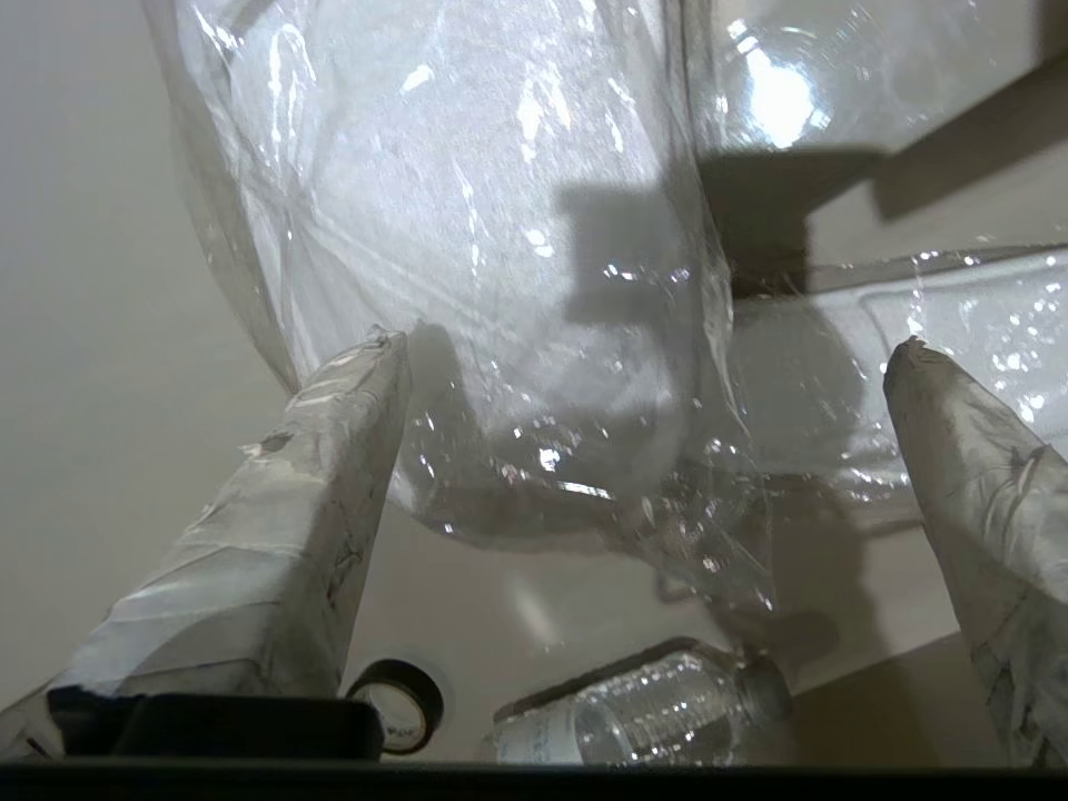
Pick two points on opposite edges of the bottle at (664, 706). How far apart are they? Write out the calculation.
Physical size: about 14.6 cm
Edges: (540, 706), (789, 706)
Apparent size = 789 - 540 = 249 px
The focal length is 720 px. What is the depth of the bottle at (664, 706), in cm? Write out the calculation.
Distance from the camera = focal length * physical size / apparent size = 720 * 14.6 / 249 = 42.2 cm
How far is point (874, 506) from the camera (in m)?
0.381
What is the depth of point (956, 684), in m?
0.397
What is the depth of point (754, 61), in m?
0.326
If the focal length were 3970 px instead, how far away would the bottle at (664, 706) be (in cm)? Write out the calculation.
Distance from the camera = focal length * physical size / apparent size = 3970 * 14.6 / 249 = 232.8 cm
